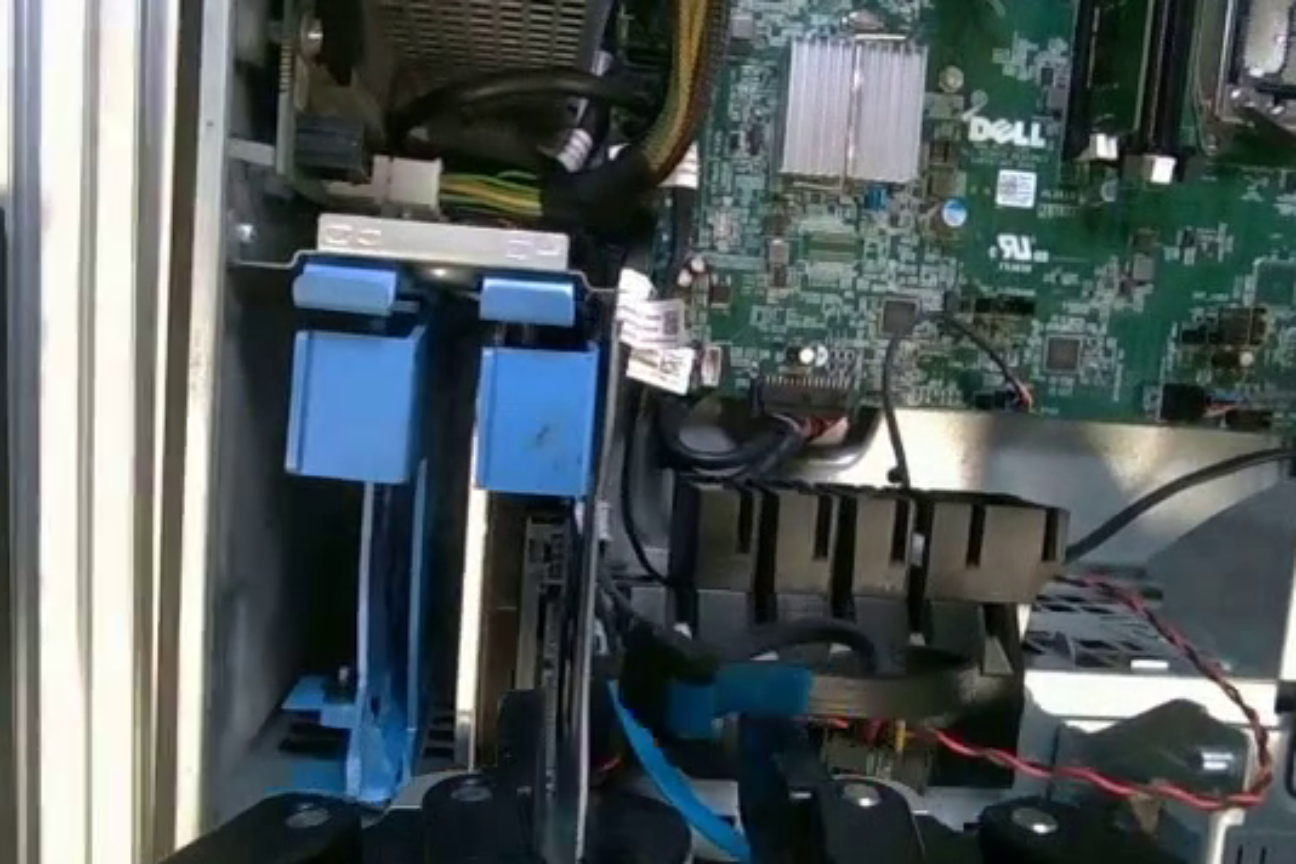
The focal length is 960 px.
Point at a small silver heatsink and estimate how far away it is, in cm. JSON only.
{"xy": [853, 105], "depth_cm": 30.1}
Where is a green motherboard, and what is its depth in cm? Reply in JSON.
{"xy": [1010, 200], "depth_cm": 31.6}
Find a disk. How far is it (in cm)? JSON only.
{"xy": [540, 418], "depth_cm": 17.5}
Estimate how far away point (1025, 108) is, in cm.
31.4
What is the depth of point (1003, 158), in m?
0.315
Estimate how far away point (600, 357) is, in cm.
17.8
